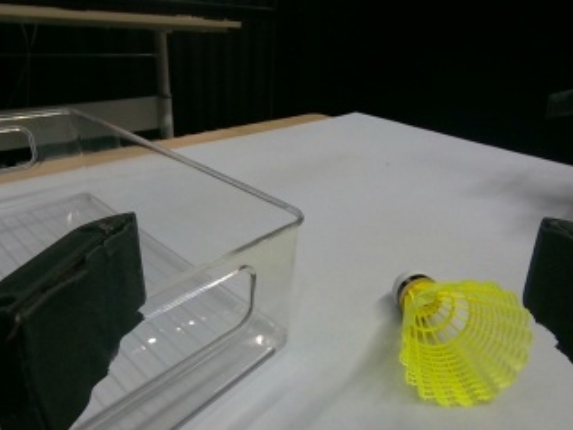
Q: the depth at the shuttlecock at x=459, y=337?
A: ~22 centimetres
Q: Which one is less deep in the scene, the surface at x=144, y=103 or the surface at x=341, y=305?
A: the surface at x=341, y=305
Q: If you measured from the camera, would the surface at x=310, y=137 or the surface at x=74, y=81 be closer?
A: the surface at x=310, y=137
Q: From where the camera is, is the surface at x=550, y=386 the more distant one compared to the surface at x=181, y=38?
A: no
